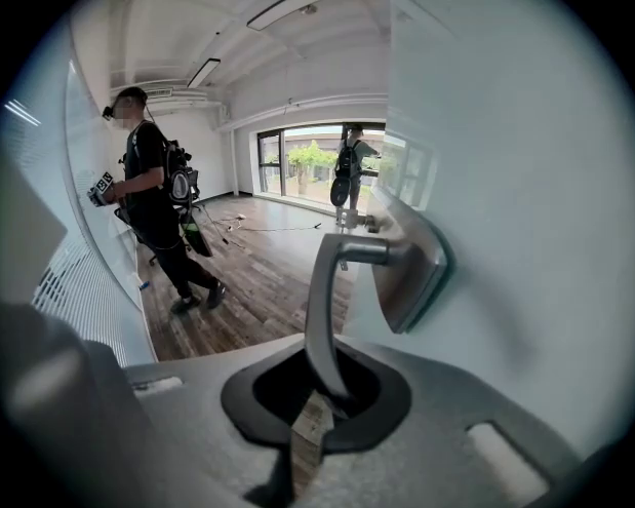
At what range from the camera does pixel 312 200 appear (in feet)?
12.127

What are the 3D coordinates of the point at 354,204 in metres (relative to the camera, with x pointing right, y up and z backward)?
(0.622, 0.834, -2.503)

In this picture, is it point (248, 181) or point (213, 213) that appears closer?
point (213, 213)

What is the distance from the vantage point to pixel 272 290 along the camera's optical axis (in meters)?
1.441

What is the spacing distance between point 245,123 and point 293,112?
1.413 meters

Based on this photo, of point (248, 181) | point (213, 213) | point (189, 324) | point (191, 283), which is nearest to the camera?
point (189, 324)

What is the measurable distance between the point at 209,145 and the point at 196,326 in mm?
4938

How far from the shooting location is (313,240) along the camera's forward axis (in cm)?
230.1

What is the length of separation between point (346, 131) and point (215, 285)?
321.6 cm

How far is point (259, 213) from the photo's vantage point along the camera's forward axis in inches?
123.40

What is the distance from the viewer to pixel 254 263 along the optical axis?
5.854 feet

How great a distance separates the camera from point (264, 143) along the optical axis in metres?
3.610

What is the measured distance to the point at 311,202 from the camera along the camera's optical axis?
3.572 meters

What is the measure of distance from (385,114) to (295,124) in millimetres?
1849

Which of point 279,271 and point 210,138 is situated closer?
point 279,271

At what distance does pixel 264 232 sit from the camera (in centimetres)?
245.7

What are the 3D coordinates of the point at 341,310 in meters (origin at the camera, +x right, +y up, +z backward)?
(0.205, -0.494, -1.298)
